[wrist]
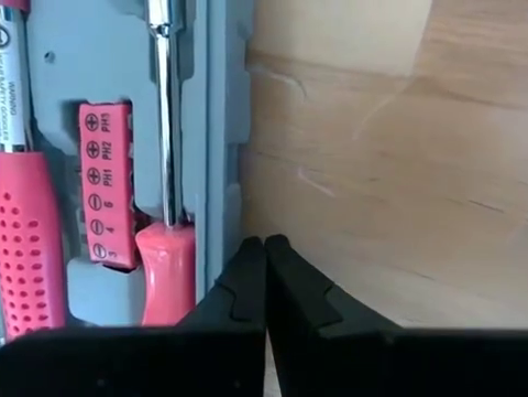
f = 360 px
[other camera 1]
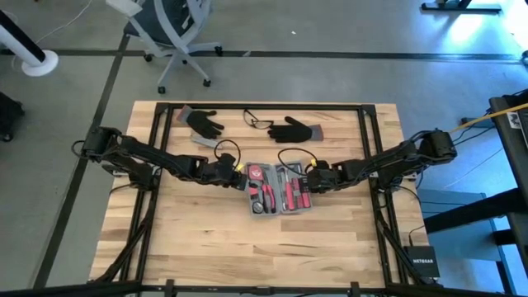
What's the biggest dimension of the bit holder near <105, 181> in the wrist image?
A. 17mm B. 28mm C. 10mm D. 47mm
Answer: D
